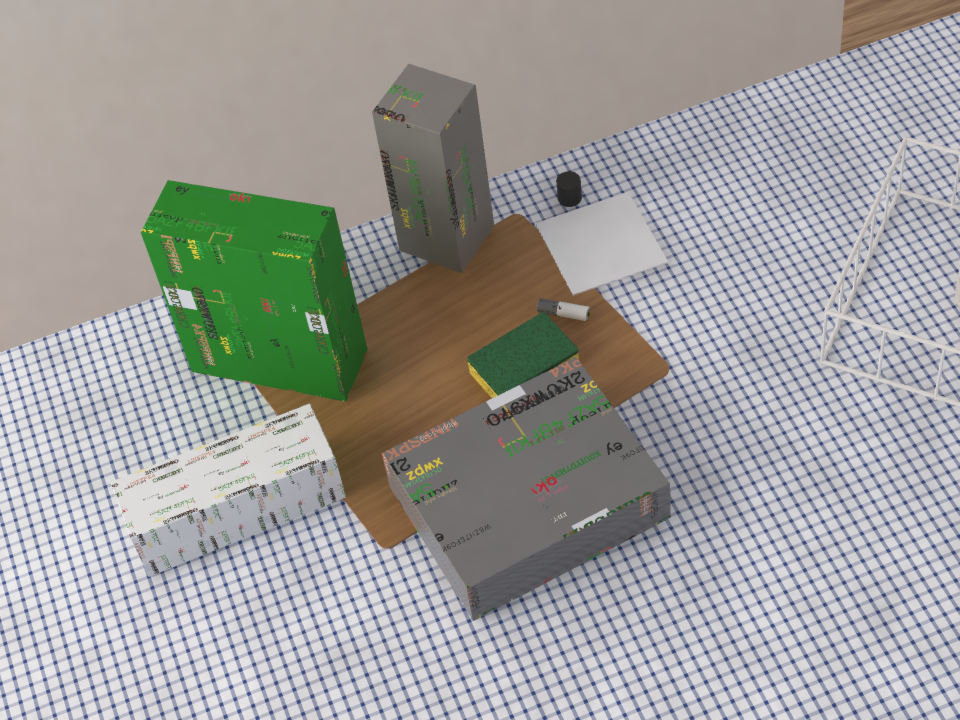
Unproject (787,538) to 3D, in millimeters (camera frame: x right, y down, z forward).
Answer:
(272, 158, 1634)

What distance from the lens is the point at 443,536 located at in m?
1.60

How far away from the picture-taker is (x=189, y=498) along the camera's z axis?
1.63m

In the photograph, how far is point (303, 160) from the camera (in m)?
2.30

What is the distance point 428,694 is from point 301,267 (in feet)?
1.26

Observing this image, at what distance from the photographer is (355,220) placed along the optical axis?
2417mm

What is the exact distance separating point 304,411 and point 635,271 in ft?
1.22

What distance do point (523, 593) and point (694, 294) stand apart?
0.37 meters

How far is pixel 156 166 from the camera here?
2.22 m

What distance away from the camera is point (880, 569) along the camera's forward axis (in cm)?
160.7

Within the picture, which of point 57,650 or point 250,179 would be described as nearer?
point 57,650

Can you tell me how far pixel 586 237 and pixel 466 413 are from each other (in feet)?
0.92

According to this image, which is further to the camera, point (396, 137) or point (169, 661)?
point (396, 137)

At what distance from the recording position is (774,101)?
6.409 ft

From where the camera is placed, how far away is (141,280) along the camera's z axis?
2352 millimetres

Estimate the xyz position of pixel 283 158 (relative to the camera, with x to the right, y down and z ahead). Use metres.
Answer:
(-0.243, -0.249, 2.285)

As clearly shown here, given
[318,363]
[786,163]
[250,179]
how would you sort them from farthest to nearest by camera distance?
[250,179] > [786,163] > [318,363]
